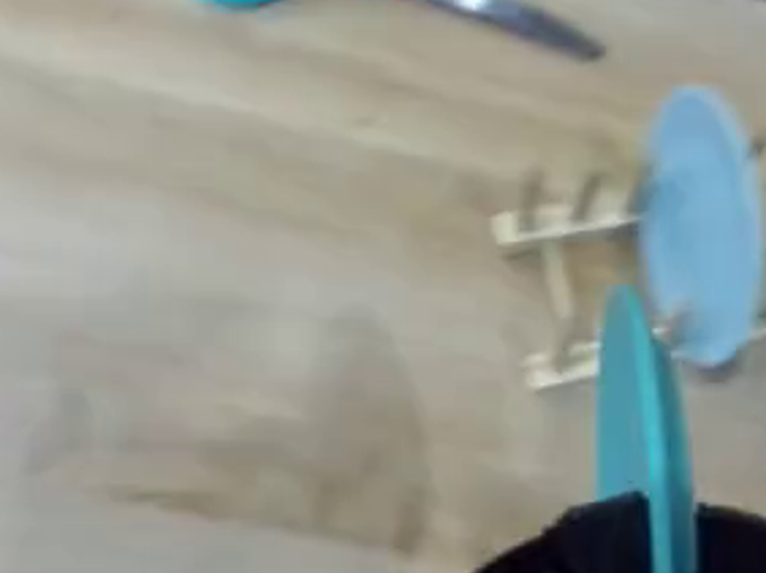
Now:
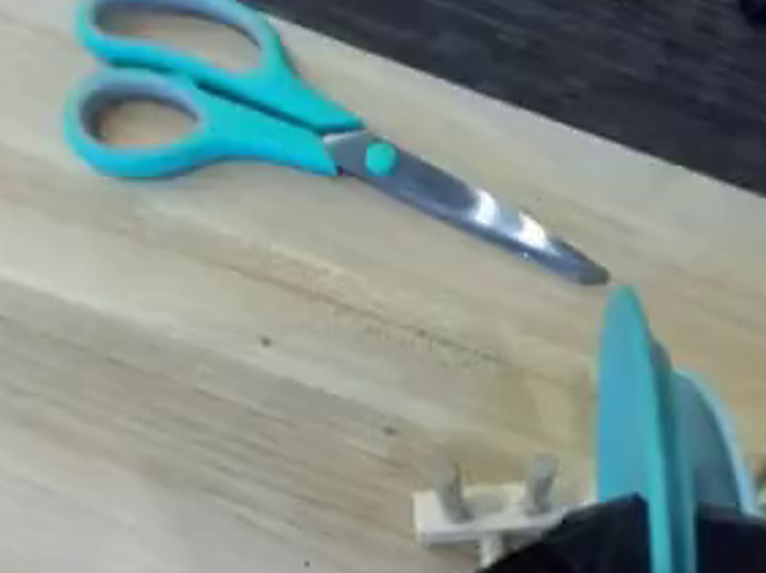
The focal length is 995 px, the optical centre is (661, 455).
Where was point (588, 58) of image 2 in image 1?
out of view
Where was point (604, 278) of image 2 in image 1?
[603, 52]
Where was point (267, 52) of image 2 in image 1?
out of view
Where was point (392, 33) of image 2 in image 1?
out of view
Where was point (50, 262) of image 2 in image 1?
[193, 77]
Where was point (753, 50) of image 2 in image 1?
out of view
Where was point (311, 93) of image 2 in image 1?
out of view
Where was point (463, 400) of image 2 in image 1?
[512, 153]
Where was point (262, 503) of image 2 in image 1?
[385, 237]
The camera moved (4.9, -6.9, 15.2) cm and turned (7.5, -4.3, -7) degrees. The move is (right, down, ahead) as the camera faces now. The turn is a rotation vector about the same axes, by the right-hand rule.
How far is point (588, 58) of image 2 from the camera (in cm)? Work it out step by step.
Same point in image 1: out of view, so can't triangulate
Estimated depth: about 140.2 cm
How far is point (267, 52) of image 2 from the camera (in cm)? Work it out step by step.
Same point in image 1: out of view, so can't triangulate
Estimated depth: about 36.1 cm
